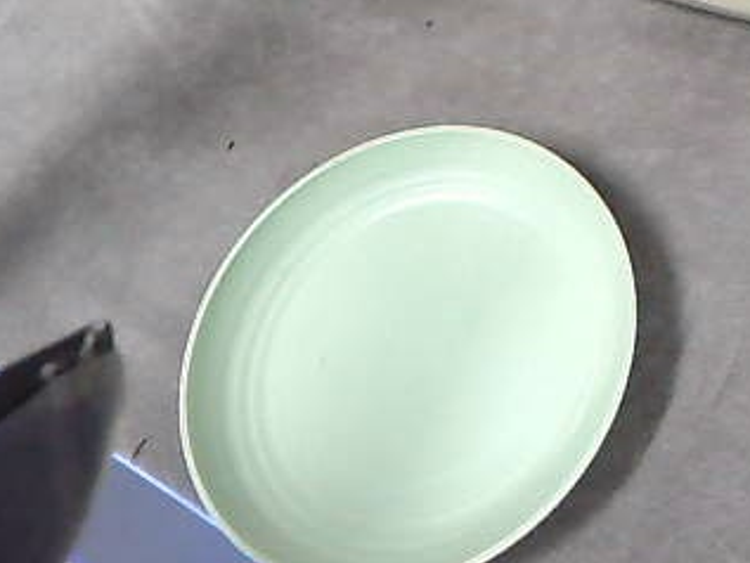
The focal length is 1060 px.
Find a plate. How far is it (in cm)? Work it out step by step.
Pixel: (408, 353)
Endpoints: (232, 537), (588, 181)
Span in the image = sqrt((588 - 232)**2 + (537 - 181)**2) = 503 px
Actual span ~ 19.6 cm
Depth = focal length * actual span / span in the image = 1060 * 19.6 / 503 = 41.3 cm
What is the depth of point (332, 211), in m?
0.487
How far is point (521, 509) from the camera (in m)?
0.386
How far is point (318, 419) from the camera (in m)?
0.447
